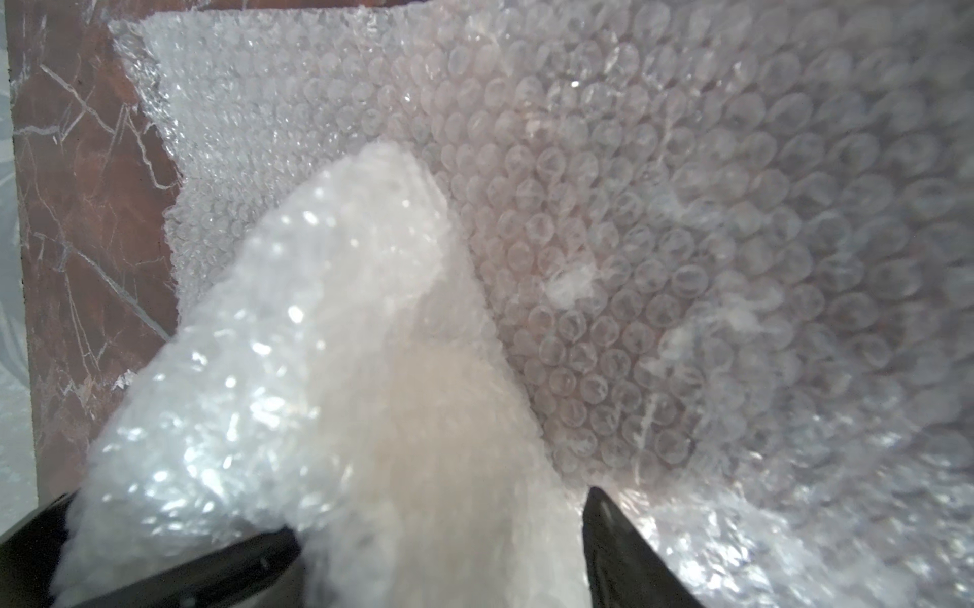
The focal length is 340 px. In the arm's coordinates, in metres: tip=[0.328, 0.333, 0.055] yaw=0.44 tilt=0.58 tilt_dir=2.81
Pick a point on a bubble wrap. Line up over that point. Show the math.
Bubble wrap: at (701, 169)
Going straight down, the gripper lands at: (527, 435)
Error right in the image: about 0.054 m
Error up in the image: about 0.089 m
Image right, in the arm's axes = (cos(yaw), sin(yaw)) = (cos(0.44), sin(0.44)) = (0.905, 0.426)
Image up, in the arm's axes = (-sin(yaw), cos(yaw)) = (-0.426, 0.905)
Move = error right * image right + error up * image up = 0.054 * (0.905, 0.426) + 0.089 * (-0.426, 0.905) = (0.011, 0.104) m
Goal = tip + move = (0.328, 0.333) + (0.011, 0.104) = (0.339, 0.437) m
Length of the move = sqrt(0.011^2 + 0.104^2) = 0.105 m
Lined up before moving (within 0.02 m)? 0.105 >= 0.02, so no
